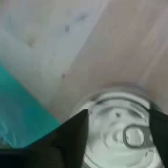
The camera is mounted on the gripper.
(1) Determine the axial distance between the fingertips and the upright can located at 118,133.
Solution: 0.057 metres
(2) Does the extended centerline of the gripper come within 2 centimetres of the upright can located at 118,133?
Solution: No
